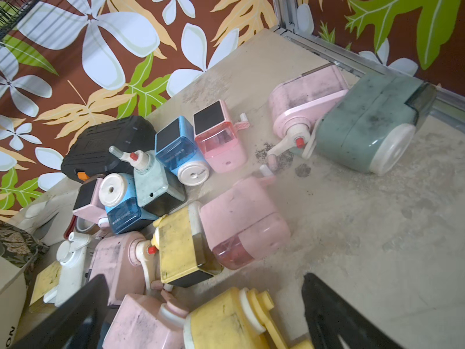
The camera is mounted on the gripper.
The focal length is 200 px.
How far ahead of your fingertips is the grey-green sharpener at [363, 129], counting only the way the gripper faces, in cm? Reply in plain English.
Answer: The gripper's remaining advance to be level with the grey-green sharpener at [363, 129] is 12.0 cm.
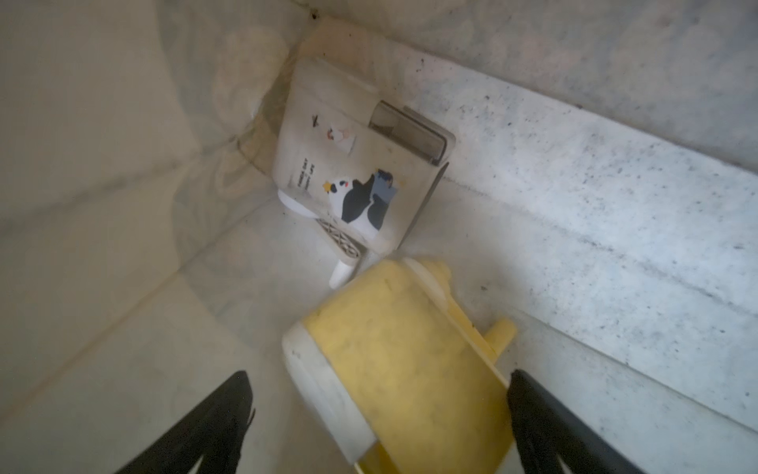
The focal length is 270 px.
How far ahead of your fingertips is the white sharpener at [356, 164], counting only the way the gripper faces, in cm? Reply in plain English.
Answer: The gripper's remaining advance to be level with the white sharpener at [356, 164] is 6.5 cm.
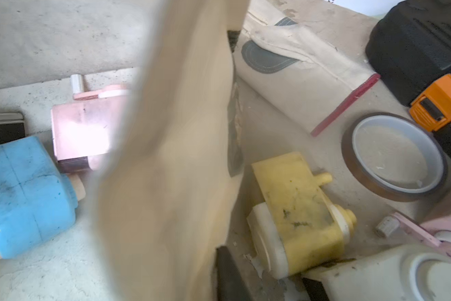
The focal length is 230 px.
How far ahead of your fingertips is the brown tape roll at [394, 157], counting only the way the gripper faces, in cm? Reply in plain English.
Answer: The gripper's remaining advance to be level with the brown tape roll at [394, 157] is 14.9 cm.
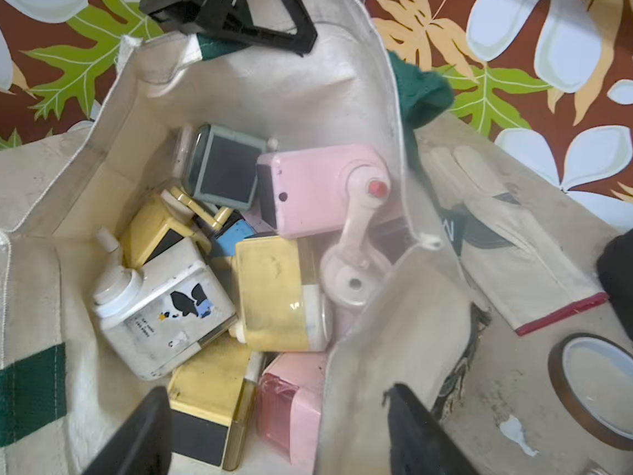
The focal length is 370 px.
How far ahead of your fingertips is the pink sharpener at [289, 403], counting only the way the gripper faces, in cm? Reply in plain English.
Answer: The gripper's remaining advance to be level with the pink sharpener at [289, 403] is 10.5 cm.
